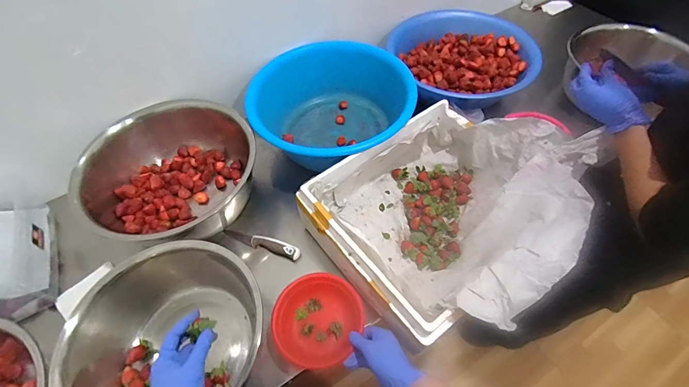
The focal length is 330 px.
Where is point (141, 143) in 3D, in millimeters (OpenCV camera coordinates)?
(-452, -112, 743)

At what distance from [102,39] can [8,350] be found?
0.90m

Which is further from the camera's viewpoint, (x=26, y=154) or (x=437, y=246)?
(x=26, y=154)

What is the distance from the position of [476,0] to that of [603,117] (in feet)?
3.07

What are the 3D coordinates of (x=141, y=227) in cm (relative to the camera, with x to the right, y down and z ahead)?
(-44.2, 7.5, 72.4)

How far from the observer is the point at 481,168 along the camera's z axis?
2.485 ft

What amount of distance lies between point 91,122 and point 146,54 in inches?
11.71

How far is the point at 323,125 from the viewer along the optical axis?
0.93 m

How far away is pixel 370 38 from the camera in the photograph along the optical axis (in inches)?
56.62

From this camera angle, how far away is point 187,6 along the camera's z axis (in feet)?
3.81

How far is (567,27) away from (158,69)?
1.45m

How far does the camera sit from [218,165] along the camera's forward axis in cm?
83.2

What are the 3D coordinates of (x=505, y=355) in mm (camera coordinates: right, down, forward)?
(575, 577, 1186)

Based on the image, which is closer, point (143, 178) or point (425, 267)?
point (425, 267)

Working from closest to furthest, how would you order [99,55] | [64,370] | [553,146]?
1. [64,370]
2. [553,146]
3. [99,55]

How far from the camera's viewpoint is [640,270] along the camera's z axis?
67.5 cm

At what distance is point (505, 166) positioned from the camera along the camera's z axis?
716 millimetres

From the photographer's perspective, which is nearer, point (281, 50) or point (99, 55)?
point (99, 55)

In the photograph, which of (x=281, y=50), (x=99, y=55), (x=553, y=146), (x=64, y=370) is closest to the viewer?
(x=64, y=370)

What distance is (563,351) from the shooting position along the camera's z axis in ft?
4.09

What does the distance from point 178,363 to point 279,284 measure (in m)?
0.32

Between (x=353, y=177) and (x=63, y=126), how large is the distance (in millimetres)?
923

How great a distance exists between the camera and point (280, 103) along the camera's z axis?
2.875 feet
